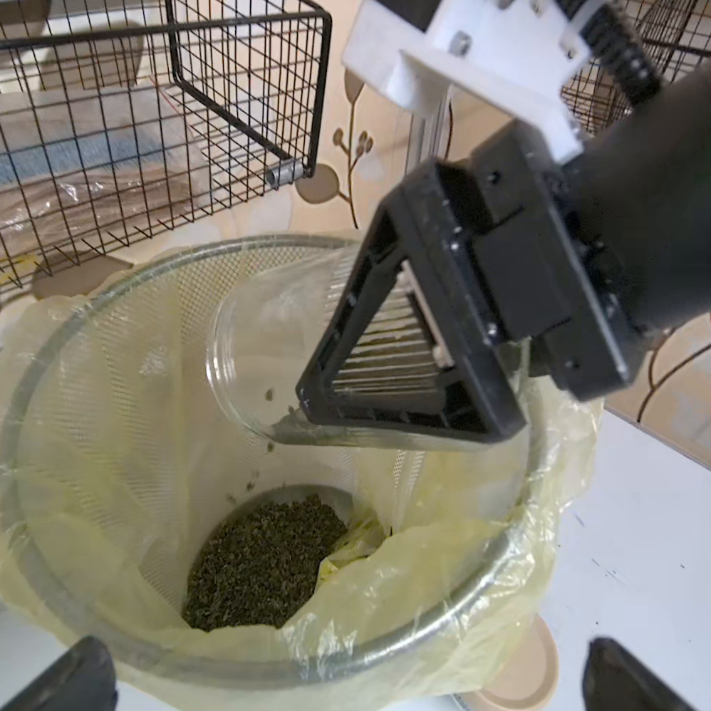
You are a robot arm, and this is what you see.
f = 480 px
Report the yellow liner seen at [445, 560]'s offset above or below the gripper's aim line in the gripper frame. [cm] 5.4 cm down
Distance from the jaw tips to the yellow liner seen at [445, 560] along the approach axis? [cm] 8.1 cm
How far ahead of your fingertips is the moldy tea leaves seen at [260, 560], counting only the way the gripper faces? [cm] 27.1 cm
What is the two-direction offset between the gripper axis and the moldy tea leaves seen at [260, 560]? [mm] 83 mm to the left / 244 mm down
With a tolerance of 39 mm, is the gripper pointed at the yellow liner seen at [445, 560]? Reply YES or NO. NO
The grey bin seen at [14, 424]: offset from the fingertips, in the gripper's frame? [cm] 15.3 cm to the left / 2.2 cm down / 12.6 cm forward
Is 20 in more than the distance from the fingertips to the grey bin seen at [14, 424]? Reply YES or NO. YES
